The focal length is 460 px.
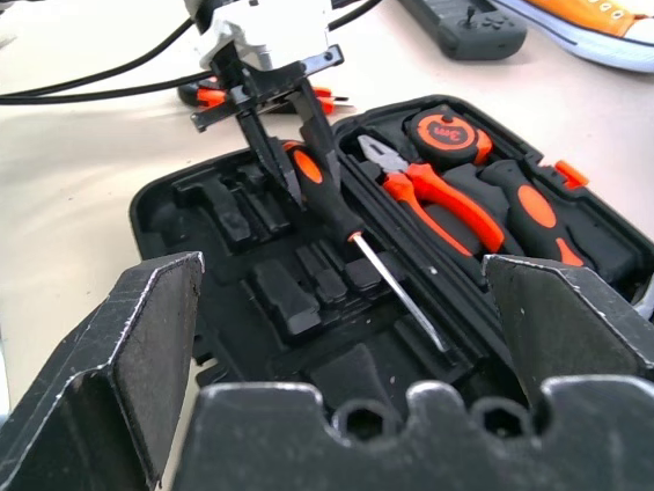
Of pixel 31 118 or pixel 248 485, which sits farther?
pixel 31 118

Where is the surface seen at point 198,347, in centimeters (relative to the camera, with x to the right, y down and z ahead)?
(-6.3, 5.1, 22.5)

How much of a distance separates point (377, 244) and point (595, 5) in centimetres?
43.2

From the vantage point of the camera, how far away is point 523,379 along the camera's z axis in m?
0.088

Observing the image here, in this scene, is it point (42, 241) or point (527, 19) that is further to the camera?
point (527, 19)

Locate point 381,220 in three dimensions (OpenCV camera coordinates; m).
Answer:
(0.034, -0.015, 0.289)

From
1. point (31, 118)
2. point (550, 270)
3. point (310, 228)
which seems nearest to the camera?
point (550, 270)

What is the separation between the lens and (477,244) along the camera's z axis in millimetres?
297

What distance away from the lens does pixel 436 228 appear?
0.287 meters

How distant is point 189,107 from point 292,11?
20.8 cm

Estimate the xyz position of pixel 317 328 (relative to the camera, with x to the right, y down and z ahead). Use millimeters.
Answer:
(-5, 45, 251)

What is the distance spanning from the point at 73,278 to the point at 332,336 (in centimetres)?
16.5

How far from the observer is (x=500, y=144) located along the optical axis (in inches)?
14.10

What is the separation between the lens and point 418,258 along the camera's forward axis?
0.271 m

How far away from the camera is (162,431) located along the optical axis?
0.234ft

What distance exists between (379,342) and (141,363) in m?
0.197

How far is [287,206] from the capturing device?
0.307 m

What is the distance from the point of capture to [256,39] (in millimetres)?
210

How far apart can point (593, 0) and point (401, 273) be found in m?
0.450

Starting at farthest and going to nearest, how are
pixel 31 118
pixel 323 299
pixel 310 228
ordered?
pixel 31 118
pixel 310 228
pixel 323 299

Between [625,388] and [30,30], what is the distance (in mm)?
581

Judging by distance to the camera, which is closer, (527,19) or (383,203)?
(383,203)

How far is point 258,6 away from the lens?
0.701ft
